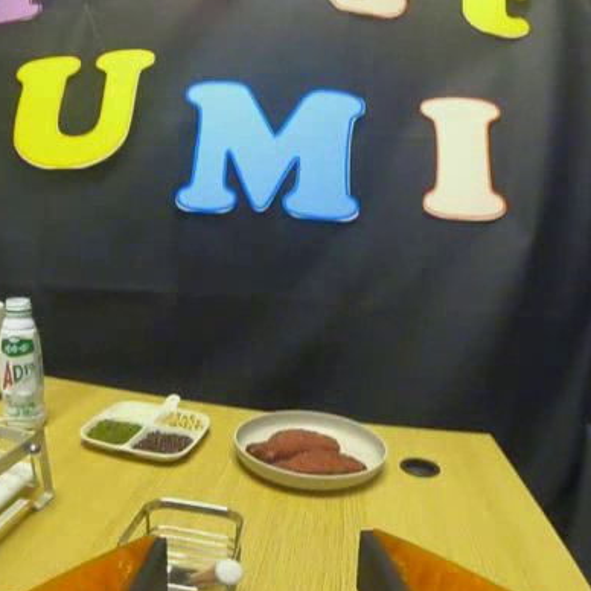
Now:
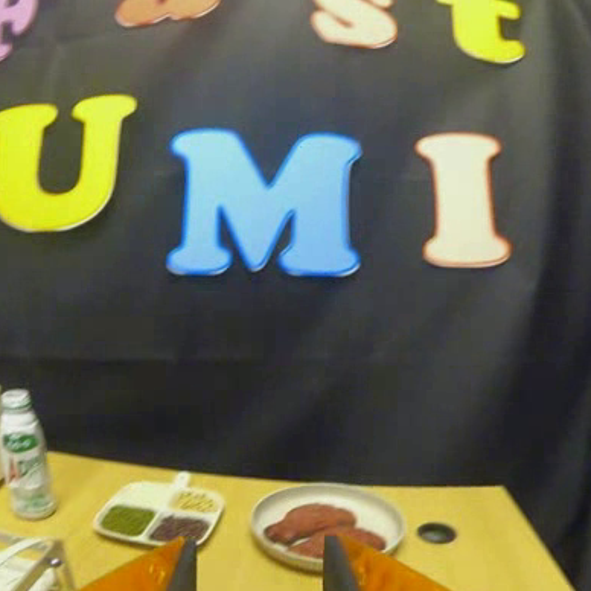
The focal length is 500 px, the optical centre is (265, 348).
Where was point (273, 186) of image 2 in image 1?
[280, 136]
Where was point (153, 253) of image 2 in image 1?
[162, 192]
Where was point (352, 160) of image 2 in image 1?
[357, 116]
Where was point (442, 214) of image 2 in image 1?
[441, 169]
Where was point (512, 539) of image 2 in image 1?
[499, 484]
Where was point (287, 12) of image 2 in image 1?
out of view
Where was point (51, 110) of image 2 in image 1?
[75, 61]
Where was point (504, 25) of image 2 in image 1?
[512, 3]
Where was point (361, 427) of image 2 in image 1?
[353, 370]
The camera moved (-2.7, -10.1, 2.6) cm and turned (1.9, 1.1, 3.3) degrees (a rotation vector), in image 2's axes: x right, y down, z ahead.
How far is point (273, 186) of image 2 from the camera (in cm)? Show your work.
In image 1: (280, 136)
Lens distortion: too large to triangulate
Depth by eye ≈ 86.0 cm
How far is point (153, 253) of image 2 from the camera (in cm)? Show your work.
In image 1: (162, 192)
Lens distortion: too large to triangulate
Depth by eye ≈ 87.6 cm
